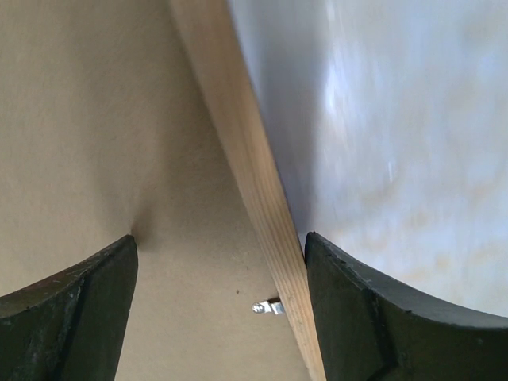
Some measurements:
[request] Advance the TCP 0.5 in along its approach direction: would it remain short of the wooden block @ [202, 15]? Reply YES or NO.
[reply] YES.
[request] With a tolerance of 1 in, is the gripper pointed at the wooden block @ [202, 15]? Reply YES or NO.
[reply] NO.
